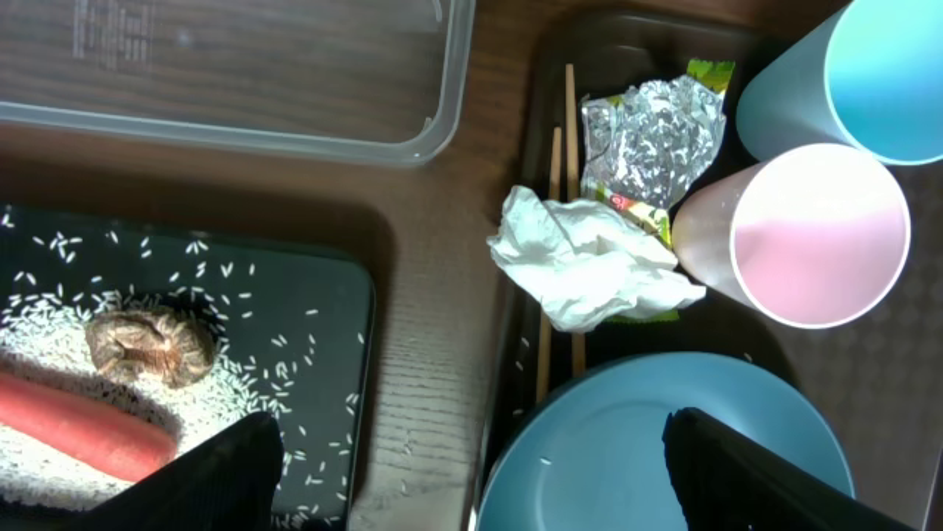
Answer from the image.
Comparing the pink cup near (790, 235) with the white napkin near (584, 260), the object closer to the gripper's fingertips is the white napkin.
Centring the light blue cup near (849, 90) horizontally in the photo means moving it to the left.
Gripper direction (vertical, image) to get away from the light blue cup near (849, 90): down.
